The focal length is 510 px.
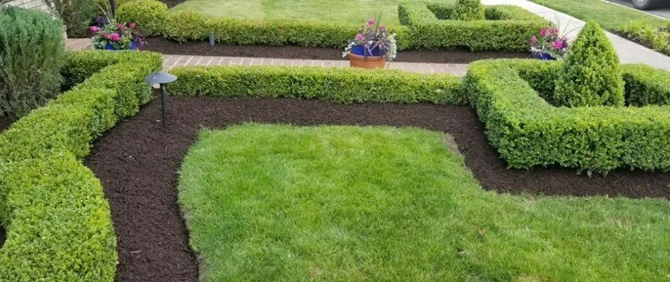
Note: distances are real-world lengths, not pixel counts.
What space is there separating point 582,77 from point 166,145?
397cm

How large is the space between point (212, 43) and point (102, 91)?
4.23m

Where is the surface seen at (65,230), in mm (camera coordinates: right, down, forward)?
(-1358, 450, 2596)

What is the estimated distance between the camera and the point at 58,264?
2410mm

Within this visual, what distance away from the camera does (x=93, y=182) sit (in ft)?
10.5

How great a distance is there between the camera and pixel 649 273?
3219mm

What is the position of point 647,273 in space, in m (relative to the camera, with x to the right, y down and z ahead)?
(1.95, 0.83, 3.22)

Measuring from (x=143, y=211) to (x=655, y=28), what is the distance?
460 inches

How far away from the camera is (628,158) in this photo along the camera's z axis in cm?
438

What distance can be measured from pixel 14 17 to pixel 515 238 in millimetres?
4885

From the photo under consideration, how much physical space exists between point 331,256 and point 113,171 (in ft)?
6.31

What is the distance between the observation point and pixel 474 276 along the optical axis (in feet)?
10.4

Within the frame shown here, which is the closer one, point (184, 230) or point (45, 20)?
point (184, 230)

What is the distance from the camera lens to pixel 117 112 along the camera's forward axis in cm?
477

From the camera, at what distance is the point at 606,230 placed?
3693 millimetres

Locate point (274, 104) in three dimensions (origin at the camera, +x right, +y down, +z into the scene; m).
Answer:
(-0.68, -0.41, 5.76)

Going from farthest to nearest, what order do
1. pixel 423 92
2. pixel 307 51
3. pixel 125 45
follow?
pixel 307 51
pixel 125 45
pixel 423 92

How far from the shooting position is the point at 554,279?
3123 millimetres

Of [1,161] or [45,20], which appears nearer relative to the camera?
[1,161]

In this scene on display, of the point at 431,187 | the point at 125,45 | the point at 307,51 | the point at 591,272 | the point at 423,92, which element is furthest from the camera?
the point at 307,51

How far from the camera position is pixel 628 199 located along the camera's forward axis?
421cm

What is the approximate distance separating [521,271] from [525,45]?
657 cm

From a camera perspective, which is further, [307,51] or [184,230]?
[307,51]
